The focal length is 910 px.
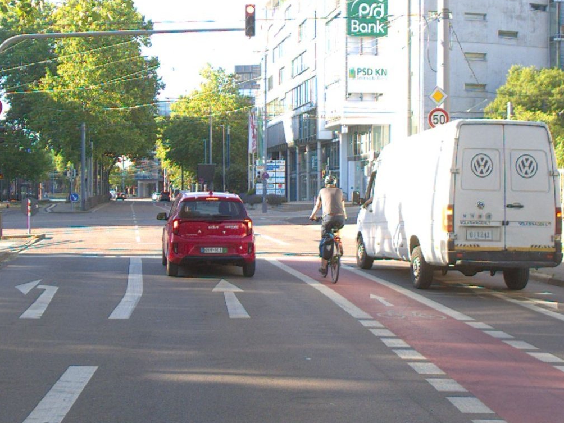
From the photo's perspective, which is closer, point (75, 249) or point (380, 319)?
point (380, 319)

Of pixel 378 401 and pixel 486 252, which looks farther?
pixel 486 252

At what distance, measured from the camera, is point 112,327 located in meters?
10.1

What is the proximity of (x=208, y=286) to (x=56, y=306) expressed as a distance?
3.34m

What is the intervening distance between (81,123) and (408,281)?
59508 mm

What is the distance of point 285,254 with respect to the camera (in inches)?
894

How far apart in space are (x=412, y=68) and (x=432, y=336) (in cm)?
6824

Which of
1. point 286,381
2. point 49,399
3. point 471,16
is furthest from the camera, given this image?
point 471,16

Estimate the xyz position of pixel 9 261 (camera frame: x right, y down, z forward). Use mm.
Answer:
(-5796, 1017, 19133)

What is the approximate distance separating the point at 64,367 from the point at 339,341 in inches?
117

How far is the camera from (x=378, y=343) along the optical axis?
30.9 feet

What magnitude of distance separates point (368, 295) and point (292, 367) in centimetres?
592

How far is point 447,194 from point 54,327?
650cm

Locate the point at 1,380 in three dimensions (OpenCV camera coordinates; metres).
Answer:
(-2.24, 1.29, 7.20)

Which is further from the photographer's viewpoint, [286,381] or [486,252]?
[486,252]

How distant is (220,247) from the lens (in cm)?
1622

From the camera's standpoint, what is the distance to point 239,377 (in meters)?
7.61

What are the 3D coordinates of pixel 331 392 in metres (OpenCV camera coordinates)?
(0.38, 1.33, 7.05)

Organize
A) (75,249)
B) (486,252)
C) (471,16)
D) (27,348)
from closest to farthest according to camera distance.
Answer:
(27,348)
(486,252)
(75,249)
(471,16)

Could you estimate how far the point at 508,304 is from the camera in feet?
43.2

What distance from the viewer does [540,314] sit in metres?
12.1

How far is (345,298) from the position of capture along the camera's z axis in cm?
1340

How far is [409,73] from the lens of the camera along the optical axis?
76.1 m
